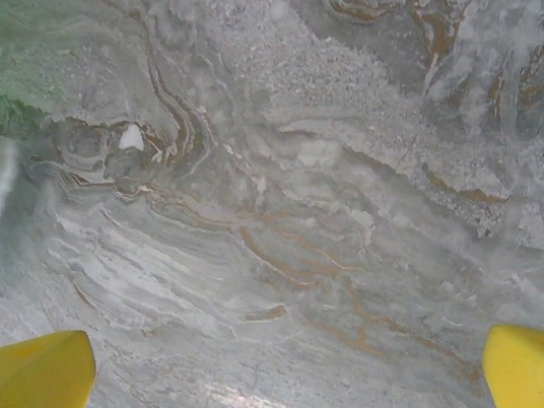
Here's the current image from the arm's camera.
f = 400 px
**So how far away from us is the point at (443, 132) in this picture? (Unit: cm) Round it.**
19

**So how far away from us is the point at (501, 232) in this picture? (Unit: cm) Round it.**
17

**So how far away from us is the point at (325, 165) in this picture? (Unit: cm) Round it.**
21

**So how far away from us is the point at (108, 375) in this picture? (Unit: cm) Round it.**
26

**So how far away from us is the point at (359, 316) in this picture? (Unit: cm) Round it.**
20

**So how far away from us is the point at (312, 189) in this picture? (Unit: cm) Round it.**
21

